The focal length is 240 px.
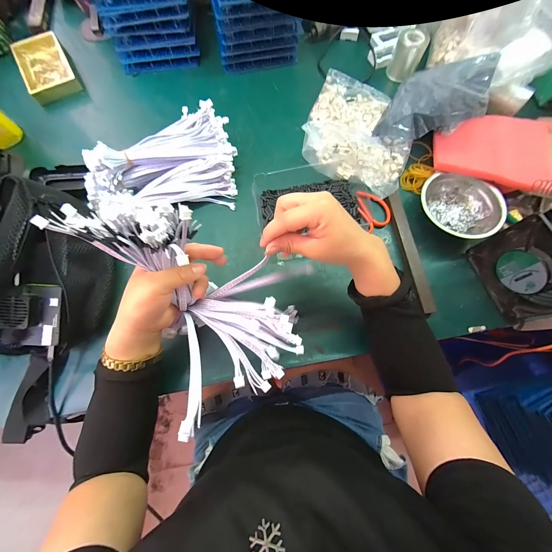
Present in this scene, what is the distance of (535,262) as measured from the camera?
0.304 m

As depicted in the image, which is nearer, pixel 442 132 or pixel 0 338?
pixel 0 338

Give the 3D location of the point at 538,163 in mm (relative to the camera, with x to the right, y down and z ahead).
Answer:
(429, -184, 393)

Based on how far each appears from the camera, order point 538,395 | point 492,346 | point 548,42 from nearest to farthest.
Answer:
point 548,42 < point 538,395 < point 492,346

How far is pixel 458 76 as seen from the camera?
17.24 inches

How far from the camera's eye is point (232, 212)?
16.80 inches

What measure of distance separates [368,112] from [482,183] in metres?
0.242

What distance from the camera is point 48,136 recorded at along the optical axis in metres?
0.503

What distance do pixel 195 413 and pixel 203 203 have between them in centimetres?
32.8

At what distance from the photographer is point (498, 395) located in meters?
0.553

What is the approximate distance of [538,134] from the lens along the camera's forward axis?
0.424m

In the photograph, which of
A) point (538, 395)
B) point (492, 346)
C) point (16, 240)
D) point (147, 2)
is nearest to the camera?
point (16, 240)

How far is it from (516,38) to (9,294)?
2.845 feet

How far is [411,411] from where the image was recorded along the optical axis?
290 millimetres

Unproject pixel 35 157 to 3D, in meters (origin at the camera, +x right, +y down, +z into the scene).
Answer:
(-0.479, -0.235, 0.478)

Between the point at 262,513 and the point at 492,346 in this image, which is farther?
the point at 492,346

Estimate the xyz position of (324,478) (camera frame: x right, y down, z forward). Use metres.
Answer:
(0.043, 0.178, 0.212)

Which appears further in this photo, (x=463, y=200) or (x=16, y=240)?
(x=463, y=200)

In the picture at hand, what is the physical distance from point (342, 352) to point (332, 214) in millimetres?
221

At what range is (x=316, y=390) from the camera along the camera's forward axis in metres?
0.480

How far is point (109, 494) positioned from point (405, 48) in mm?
850

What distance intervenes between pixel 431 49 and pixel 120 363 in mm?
780

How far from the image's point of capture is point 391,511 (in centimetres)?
18.1
